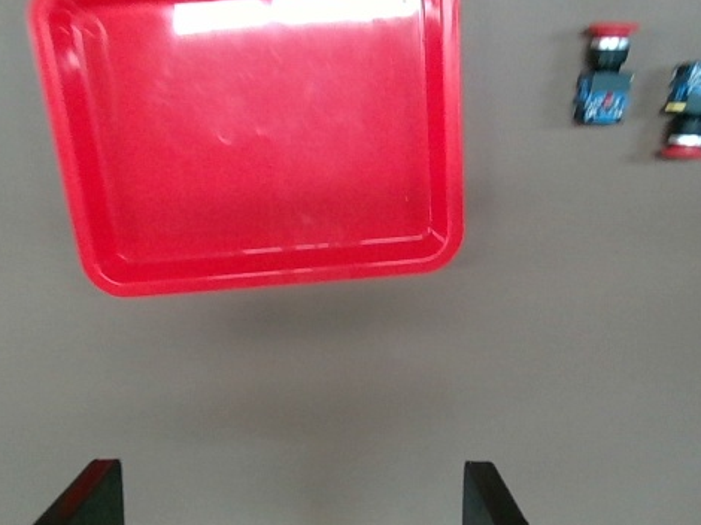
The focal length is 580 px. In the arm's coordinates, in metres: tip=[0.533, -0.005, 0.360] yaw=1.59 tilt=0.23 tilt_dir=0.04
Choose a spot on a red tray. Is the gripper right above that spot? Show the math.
Red tray: at (255, 108)
Where the gripper would land: (316, 194)
Error right in the image: about -0.050 m
Error up in the image: about 0.077 m
Image right, in the arm's axes = (cos(yaw), sin(yaw)) = (cos(1.59), sin(1.59)) = (-0.019, 1.000)
Image up, in the arm's axes = (-sin(yaw), cos(yaw)) = (-1.000, -0.019)
Move = error right * image right + error up * image up = -0.050 * (-0.019, 1.000) + 0.077 * (-1.000, -0.019) = (-0.076, -0.051) m
Goal = tip + move = (0.533, -0.005) + (-0.076, -0.051) = (0.457, -0.056) m
Length of the move = sqrt((-0.076)^2 + (-0.051)^2) = 0.092 m
Lined up (within 0.02 m)? 0.092 >= 0.02, so no
